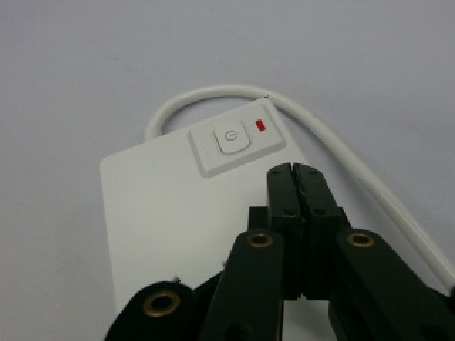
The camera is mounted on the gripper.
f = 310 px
Set the gripper width for the power button at (229, 131): how wide is it, in cm?
1.3 centimetres
At what distance from the camera does the power button at (229, 131) appear?
1. 13.7 centimetres 2. 6.7 centimetres
1
